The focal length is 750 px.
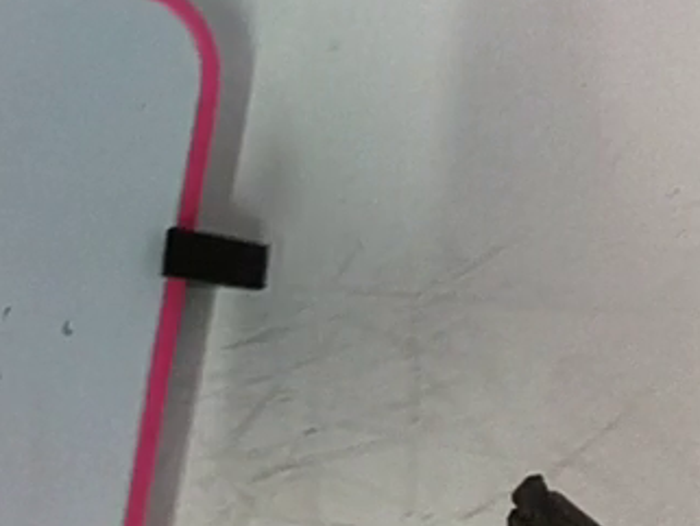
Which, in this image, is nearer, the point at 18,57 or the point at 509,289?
the point at 18,57

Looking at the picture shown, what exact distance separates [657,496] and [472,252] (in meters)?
0.09

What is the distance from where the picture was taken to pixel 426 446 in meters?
0.21

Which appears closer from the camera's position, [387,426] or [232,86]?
[387,426]

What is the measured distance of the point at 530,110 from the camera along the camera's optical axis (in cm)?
22.1

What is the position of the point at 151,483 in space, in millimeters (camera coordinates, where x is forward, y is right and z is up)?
(218, -58, -68)

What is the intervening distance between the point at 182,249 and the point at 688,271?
0.15 metres

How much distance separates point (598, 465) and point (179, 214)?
0.14 m

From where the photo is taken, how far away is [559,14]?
224mm

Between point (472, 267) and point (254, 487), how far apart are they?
0.09 metres

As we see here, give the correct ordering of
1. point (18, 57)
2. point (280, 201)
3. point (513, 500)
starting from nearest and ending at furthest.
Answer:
point (18, 57) → point (513, 500) → point (280, 201)

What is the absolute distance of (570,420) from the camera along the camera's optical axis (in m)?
0.21

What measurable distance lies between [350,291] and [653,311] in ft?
0.29

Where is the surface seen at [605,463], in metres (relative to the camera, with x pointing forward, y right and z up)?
(0.203, 0.073, -0.058)

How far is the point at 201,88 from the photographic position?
212 mm

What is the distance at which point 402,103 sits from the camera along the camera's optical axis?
0.23 meters

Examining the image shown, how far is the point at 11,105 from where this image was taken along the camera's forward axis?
0.17 meters

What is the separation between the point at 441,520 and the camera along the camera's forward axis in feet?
0.68

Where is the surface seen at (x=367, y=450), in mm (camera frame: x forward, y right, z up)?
(213, 6, -54)

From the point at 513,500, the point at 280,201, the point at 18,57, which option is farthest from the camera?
the point at 280,201

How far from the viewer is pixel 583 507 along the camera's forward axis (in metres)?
0.20

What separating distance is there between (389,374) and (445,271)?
3.3 cm
